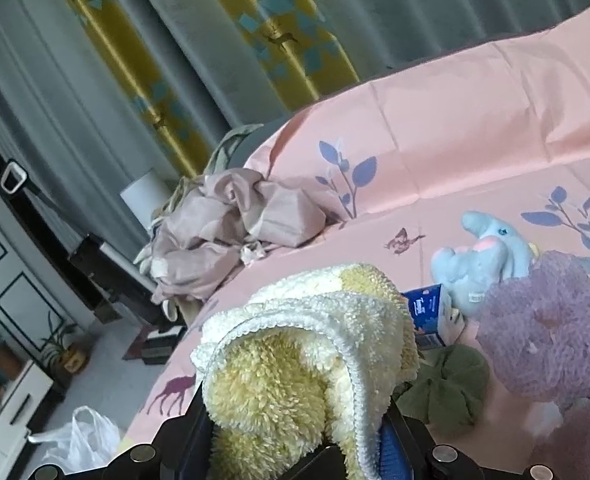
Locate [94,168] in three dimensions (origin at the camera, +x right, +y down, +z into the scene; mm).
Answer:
(-862, -345, 1296)

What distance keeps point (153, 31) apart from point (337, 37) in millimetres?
575

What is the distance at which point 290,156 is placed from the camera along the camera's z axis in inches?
25.31

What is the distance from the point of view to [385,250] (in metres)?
0.457

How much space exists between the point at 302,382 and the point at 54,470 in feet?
0.249

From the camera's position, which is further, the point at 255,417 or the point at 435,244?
the point at 435,244

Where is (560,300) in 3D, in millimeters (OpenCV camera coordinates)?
(185, 33, 185)

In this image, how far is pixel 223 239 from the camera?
621 mm

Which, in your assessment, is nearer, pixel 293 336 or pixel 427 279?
pixel 293 336

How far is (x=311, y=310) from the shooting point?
0.096 meters

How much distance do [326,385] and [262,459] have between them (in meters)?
0.030

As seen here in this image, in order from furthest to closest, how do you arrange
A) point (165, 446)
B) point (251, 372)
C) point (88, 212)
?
point (88, 212), point (251, 372), point (165, 446)

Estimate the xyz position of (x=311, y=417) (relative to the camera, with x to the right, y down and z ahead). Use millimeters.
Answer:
(5, 51, 89)

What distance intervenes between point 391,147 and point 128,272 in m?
1.083

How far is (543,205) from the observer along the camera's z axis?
35.6 centimetres

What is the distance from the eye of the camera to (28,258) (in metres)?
1.779

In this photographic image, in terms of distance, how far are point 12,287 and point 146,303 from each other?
125.2 centimetres

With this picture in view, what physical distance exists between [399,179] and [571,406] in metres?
0.476

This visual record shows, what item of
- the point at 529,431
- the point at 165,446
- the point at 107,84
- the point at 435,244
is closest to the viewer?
the point at 165,446

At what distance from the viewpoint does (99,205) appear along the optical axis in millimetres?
1384

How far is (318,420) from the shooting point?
0.091m

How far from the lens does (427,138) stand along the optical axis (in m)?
0.521

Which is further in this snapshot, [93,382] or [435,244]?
[93,382]
